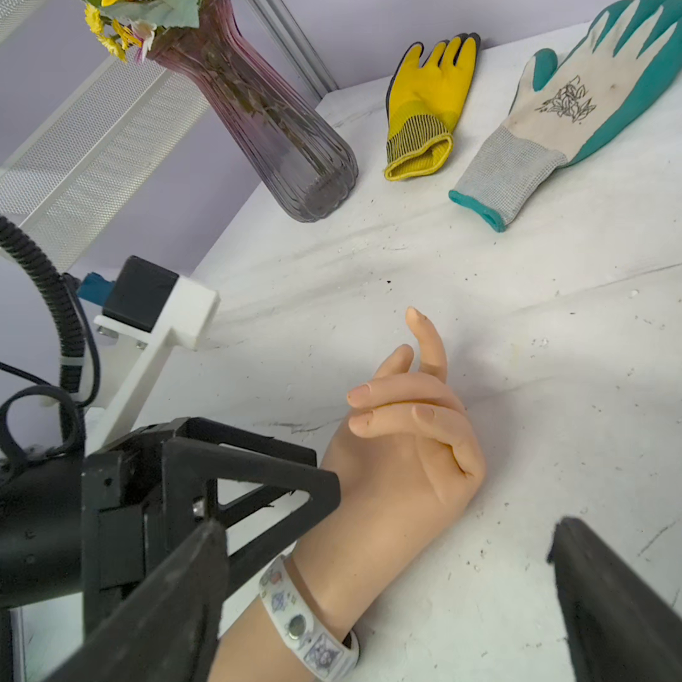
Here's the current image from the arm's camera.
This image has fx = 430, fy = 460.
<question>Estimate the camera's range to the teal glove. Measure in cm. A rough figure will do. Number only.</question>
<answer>33</answer>
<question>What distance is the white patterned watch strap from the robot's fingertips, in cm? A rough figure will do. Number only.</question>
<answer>14</answer>
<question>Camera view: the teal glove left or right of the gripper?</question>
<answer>right</answer>
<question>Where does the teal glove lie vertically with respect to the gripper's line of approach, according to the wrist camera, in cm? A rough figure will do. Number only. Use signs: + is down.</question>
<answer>-7</answer>
